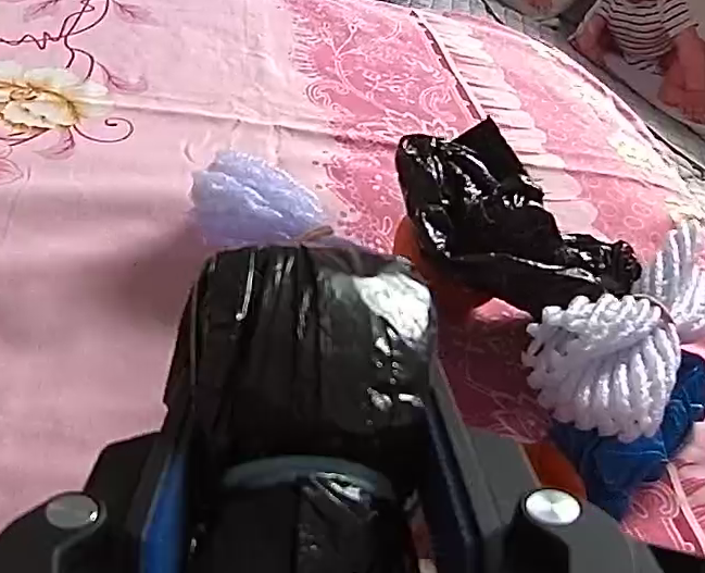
Operator: From where this photo was taken, how far away is the black bag at pixel [298, 460] (cm)? Number only.
Robot: 9.6
Operator: Is the camera more than 40 cm away from the spot at [244, 241]? (Y/N)
Robot: N
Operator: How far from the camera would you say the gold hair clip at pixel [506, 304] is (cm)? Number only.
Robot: can't see any gold hair clip
